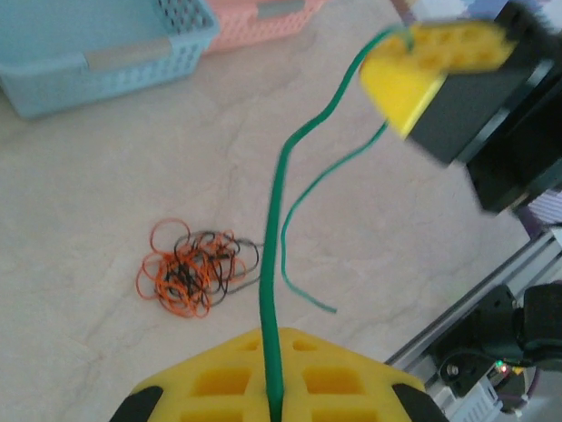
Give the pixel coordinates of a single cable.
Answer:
[274,230]

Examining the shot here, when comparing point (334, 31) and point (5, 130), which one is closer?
point (5, 130)

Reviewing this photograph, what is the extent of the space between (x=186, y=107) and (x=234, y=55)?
116 mm

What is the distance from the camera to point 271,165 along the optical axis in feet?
1.447

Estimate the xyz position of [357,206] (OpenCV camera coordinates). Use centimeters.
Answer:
(10.2, -0.6, 48.1)

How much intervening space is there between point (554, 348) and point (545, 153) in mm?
324

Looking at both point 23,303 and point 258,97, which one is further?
point 258,97

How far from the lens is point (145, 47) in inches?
12.47

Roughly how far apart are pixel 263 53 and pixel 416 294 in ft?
1.279

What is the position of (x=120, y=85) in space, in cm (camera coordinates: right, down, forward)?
(-16.5, -12.9, 36.0)

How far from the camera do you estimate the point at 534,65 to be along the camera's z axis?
0.151m

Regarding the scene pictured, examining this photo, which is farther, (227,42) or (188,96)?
(227,42)

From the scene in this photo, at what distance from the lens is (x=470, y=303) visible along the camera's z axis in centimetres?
51.3

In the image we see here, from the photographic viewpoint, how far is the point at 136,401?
5.9cm

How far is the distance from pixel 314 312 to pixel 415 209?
0.778 ft

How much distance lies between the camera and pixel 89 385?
285mm

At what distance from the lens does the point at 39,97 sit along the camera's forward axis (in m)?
0.308

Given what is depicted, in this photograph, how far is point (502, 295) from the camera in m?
0.535
